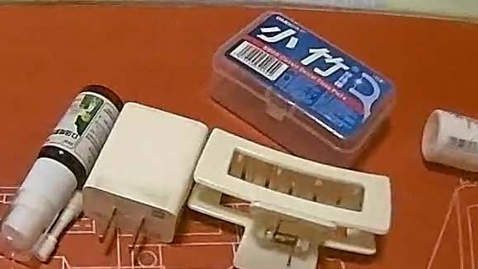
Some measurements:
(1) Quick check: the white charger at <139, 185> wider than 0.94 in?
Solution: yes
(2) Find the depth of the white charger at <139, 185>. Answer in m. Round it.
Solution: 0.25 m
